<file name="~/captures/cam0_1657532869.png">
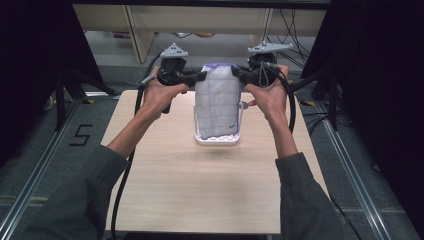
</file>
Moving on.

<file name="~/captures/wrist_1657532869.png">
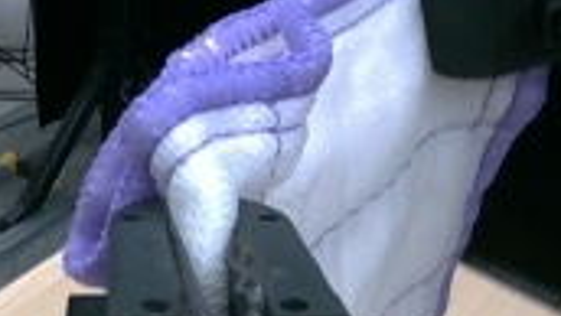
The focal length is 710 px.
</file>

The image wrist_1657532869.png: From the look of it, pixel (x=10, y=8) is 224.0 cm from the camera.
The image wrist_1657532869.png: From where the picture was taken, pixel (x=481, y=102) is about 16.3 cm away.
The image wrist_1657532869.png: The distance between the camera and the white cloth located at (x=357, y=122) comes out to 14.0 cm.
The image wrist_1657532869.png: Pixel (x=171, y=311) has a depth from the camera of 7.7 cm.
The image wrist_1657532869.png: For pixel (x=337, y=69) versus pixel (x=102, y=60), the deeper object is pixel (x=102, y=60).
